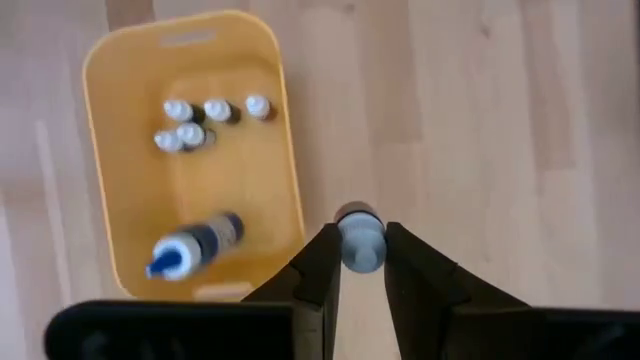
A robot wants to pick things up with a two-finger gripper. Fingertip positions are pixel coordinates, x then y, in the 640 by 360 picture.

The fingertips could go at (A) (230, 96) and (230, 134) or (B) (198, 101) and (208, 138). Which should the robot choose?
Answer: A

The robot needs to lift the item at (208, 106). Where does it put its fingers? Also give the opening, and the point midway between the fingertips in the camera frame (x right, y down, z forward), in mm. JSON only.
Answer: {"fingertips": [[220, 85], [234, 144]], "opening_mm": 55, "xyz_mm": [-87, -63, 295]}

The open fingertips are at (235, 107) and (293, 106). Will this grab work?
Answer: No

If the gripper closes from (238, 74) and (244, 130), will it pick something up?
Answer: No

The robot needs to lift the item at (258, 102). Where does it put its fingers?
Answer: [[261, 89], [265, 133]]

